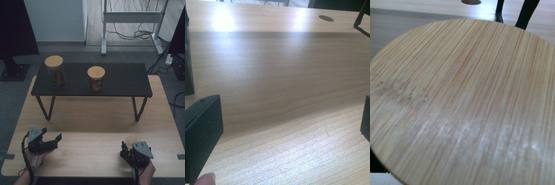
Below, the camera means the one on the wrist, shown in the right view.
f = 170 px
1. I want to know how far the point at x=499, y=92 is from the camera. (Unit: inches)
roughly 2.8 inches
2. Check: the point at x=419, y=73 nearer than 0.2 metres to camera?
yep
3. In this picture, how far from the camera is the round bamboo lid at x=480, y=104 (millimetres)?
roughly 68 millimetres
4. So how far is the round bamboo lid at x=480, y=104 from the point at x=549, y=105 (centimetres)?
roughly 2.8 centimetres
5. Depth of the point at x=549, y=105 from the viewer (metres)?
roughly 0.071 metres
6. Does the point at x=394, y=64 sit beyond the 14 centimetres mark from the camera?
nope
